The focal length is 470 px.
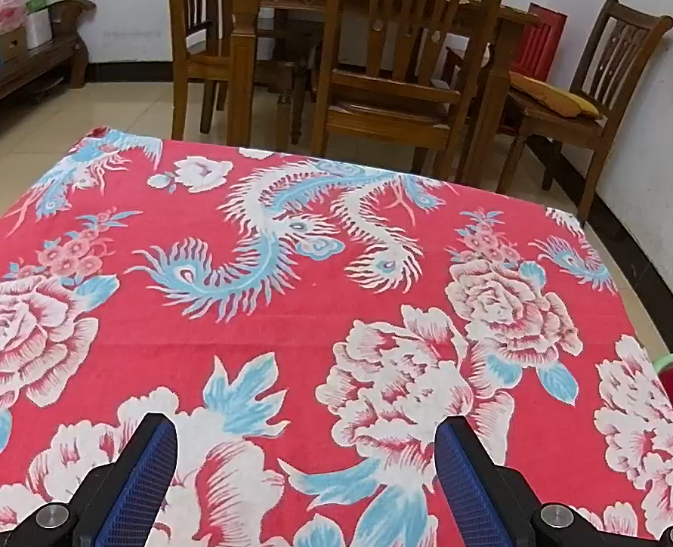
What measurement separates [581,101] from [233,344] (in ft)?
5.578

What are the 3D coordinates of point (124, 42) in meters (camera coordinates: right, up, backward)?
(-1.176, 1.330, -2.218)

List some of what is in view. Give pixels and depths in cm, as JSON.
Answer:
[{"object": "red floral tablecloth", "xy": [276, 327], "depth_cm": 29.1}]

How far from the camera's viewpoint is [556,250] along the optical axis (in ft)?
1.414

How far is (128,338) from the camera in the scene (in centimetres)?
26.3

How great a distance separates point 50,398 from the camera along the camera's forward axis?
219 millimetres

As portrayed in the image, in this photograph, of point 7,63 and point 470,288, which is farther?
point 7,63

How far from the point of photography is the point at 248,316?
0.295 meters

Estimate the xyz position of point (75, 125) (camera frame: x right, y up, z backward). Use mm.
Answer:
(-1191, 701, -1837)

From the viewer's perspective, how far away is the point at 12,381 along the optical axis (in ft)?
0.722

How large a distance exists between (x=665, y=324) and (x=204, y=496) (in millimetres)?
1541

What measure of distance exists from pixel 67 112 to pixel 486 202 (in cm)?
222.5

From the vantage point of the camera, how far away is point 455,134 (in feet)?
3.603

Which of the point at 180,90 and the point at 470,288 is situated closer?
the point at 470,288

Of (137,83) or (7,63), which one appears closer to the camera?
(7,63)

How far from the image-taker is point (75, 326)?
0.860 feet

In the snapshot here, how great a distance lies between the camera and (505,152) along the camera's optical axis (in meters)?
2.113

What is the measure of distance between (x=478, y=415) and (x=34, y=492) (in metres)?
0.249
